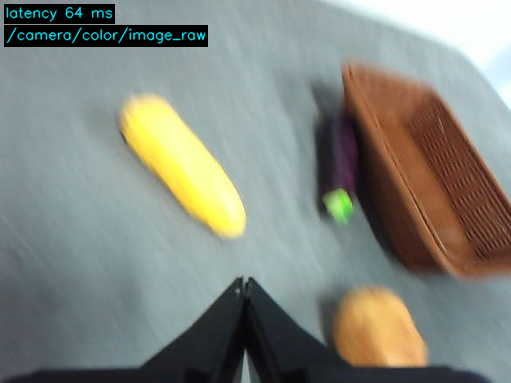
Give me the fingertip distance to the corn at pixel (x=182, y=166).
~19.5 cm

